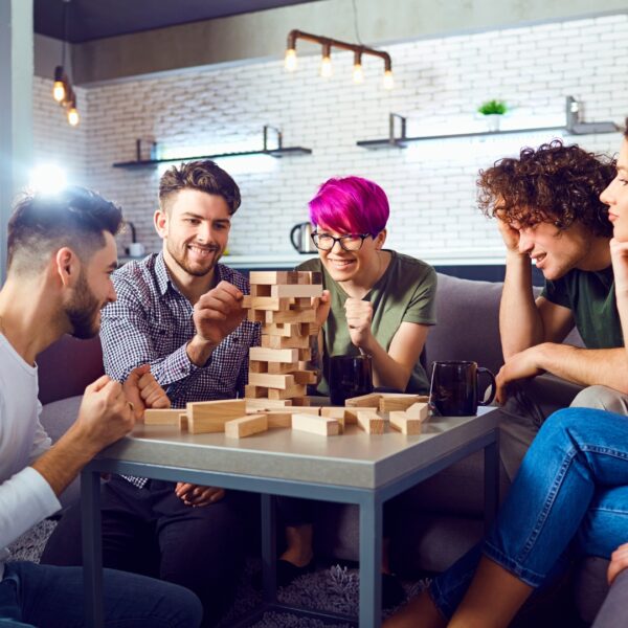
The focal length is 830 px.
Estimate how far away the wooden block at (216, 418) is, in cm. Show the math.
Endpoints: (186, 417), (246, 413)
Physical span ≈ 10.6 cm
Span in pixels = √((246 − 186)² + (417 − 413)²) = 60 px
Distance from the camera = focal length × physical span / span in pixels = 830 × 10.6 / 60 = 146.6 cm
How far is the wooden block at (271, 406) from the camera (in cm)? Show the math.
Endpoints: (245, 405), (293, 406)
Physical span ≈ 9.4 cm
Span in pixels = √((293 − 245)² + (406 − 405)²) = 48 px
Distance from the camera = focal length × physical span / span in pixels = 830 × 9.4 / 48 = 162.5 cm
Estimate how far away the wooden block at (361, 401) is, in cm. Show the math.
Endpoints: (345, 400), (379, 401)
Physical span ≈ 6.6 cm
Span in pixels = √((379 − 345)² + (401 − 400)²) = 34 px
Distance from the camera = focal length × physical span / span in pixels = 830 × 6.6 / 34 = 161.1 cm
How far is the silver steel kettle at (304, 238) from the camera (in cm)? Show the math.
Endpoints: (298, 223), (305, 254)
Physical span ≈ 28.6 cm
Span in pixels = √((305 − 298)² + (254 − 223)²) = 32 px
Distance from the camera = focal length × physical span / span in pixels = 830 × 28.6 / 32 = 741.8 cm
